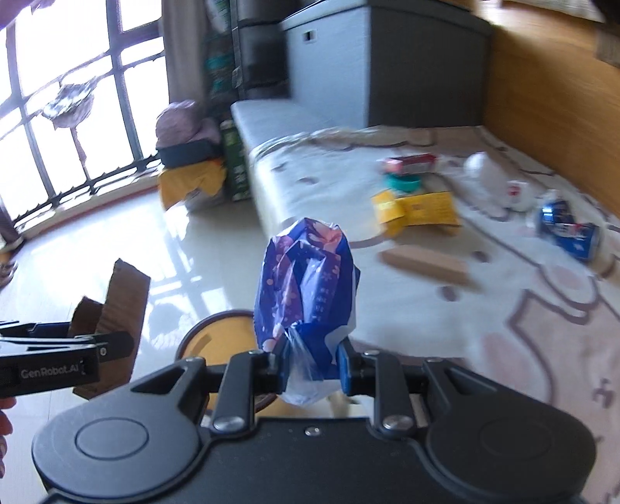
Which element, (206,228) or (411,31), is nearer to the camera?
(411,31)

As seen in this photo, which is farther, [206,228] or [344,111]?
[206,228]

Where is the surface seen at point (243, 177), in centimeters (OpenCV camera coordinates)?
(-37.1, -46.7, 138.0)

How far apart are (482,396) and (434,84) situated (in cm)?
67.3

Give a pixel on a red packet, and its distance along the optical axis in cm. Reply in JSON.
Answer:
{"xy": [411, 163], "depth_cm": 38.9}

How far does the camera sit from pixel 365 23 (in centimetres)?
39.8

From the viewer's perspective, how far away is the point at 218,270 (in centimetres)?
109.6

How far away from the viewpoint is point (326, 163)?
1.488 feet

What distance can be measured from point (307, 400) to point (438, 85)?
0.674 meters

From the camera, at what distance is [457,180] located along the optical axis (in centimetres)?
42.2

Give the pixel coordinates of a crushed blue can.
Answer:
(570, 229)

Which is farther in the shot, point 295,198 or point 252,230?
point 252,230

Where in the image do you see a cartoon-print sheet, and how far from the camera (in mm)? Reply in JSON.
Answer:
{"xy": [446, 310], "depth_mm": 234}

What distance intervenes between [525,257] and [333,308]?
11.36 inches

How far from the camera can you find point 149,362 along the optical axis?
78.4cm

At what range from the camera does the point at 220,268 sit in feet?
3.612

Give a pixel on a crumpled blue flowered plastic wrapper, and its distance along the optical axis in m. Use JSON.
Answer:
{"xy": [306, 279], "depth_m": 0.151}

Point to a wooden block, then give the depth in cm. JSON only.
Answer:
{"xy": [422, 266], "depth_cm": 26.5}

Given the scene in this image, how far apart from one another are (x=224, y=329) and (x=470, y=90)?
0.832 metres

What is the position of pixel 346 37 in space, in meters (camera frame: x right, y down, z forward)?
(0.065, -0.510, 0.480)

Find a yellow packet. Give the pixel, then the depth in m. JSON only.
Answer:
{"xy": [419, 207], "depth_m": 0.307}

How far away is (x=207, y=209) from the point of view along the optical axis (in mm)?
1448

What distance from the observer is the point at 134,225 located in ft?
4.607
